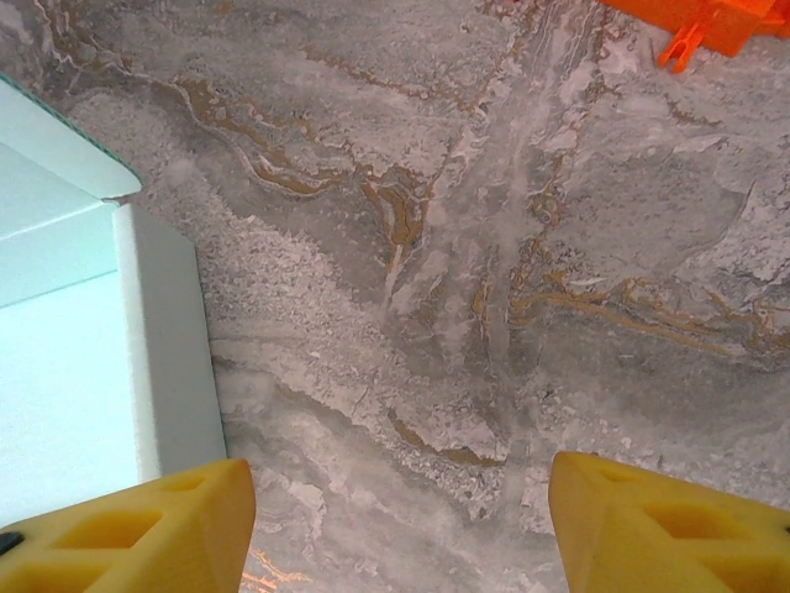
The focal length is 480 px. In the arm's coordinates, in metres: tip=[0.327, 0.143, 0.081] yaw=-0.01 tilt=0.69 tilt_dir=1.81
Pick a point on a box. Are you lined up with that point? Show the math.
Box: at (108, 395)
Going straight down, the gripper lands at: (442, 450)
Error right in the image ≈ -0.125 m
Error up in the image ≈ 0.019 m
Image right, in the arm's axes = (cos(yaw), sin(yaw)) = (cos(-0.01), sin(-0.01)) = (1.000, -0.010)
Image up, in the arm's axes = (-sin(yaw), cos(yaw)) = (0.010, 1.000)
Move = error right · image right + error up · image up = -0.125 · (1.000, -0.010) + 0.019 · (0.010, 1.000) = (-0.125, 0.020) m
Goal = tip + move = (0.327, 0.143) + (-0.125, 0.020) = (0.202, 0.163) m
Distance to move = √((-0.125)² + 0.020²) = 0.127 m
Lined up (within 0.02 m)? 0.127 ≥ 0.02, so no
